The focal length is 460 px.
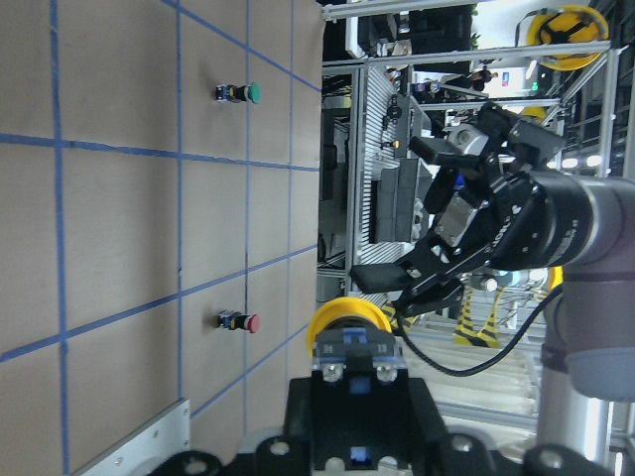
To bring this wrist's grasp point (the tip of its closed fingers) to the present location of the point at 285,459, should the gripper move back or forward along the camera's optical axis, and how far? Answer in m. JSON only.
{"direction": "back", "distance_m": 0.053}

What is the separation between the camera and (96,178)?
2.003ft

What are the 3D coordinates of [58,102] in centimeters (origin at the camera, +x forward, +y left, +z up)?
(54.9, 31.3, 16.4)

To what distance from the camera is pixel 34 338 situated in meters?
0.537

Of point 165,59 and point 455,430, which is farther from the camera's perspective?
point 165,59

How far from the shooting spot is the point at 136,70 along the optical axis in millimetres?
668

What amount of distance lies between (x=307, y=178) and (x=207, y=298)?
57.3 cm

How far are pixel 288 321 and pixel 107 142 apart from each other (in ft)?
2.516

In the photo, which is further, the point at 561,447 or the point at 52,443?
the point at 52,443

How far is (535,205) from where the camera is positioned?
30.3 centimetres

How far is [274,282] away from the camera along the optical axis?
117.0cm

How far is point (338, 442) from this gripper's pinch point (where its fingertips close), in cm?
2.4

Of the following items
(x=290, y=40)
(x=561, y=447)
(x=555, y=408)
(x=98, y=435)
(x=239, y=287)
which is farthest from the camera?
(x=290, y=40)

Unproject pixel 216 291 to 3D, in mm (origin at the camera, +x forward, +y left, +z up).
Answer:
(913, 205, -102)

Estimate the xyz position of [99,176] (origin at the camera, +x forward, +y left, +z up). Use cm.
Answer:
(61.6, 29.5, 8.6)

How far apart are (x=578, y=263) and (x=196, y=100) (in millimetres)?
667

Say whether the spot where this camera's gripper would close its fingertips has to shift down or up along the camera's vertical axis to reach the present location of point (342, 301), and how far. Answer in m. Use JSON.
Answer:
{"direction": "up", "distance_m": 0.030}

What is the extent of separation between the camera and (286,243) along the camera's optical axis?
1.230 metres

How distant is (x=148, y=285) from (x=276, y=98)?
0.591 m

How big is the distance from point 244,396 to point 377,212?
138.0 cm

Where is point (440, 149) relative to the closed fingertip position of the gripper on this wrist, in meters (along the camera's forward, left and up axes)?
(0.097, -0.054, 0.108)

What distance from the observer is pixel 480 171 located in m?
0.275

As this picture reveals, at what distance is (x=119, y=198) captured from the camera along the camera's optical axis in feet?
2.138

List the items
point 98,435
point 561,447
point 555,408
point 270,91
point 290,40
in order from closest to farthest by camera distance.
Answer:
point 561,447 < point 555,408 < point 98,435 < point 270,91 < point 290,40

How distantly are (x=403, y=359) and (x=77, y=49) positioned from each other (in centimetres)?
60.3

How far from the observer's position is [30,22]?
0.508 meters
